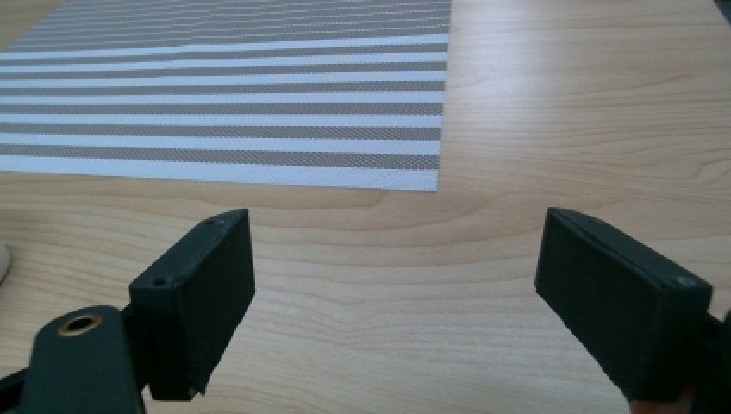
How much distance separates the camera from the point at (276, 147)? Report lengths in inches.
That's 9.2 in.
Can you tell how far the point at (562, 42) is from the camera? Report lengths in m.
The depth is 0.254 m.
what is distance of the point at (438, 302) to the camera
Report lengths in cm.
16.1 cm, roughly.
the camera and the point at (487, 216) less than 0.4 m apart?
yep
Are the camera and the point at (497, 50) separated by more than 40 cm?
nope
